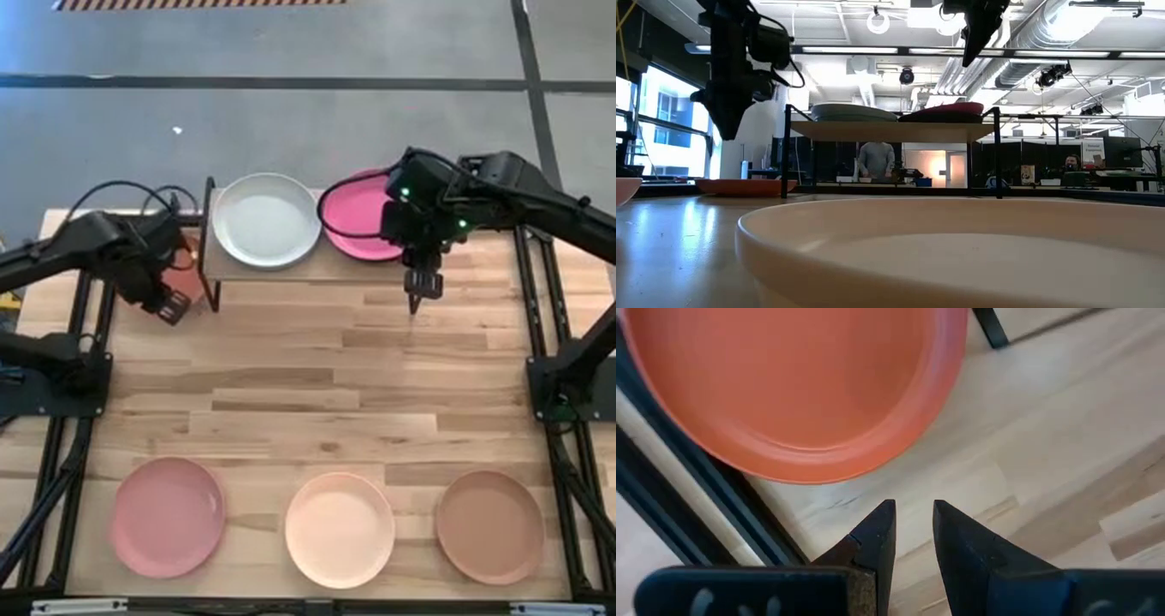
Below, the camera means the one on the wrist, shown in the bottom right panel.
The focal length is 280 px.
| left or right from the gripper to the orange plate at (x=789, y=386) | left |
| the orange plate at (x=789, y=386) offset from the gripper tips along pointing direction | 10.0 centimeters |
